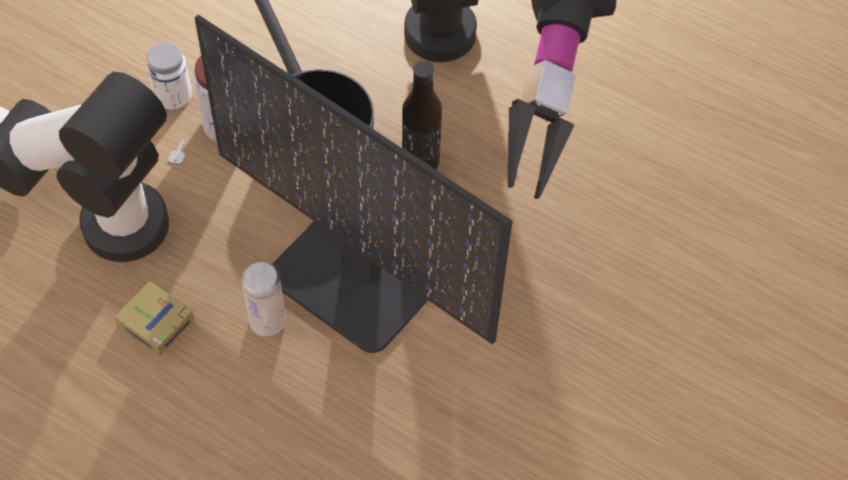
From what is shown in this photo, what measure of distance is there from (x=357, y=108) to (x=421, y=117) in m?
0.18

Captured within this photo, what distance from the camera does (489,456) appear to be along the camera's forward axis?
1.96 metres

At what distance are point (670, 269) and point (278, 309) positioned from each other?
0.60 metres

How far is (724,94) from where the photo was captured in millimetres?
2297

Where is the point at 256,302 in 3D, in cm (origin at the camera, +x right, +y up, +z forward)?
(-23.4, -8.7, 195.8)

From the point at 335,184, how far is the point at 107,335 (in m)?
0.43

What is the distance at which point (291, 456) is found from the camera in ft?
6.41

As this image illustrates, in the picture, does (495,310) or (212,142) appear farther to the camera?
(212,142)

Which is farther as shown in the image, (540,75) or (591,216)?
(591,216)

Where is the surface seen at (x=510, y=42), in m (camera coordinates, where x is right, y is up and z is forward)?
(0.145, 0.330, 2.345)

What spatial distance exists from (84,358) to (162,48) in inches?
19.88

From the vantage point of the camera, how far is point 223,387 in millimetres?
2005

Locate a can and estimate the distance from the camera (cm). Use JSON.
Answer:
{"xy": [264, 298], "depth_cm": 194.8}

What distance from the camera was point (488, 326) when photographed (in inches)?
74.89

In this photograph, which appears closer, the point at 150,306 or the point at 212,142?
the point at 150,306

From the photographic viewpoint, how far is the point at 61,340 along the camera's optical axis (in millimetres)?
2039

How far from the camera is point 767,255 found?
84.19 inches

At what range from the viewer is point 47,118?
6.478 feet

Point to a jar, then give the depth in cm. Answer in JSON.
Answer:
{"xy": [169, 75], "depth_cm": 218.4}
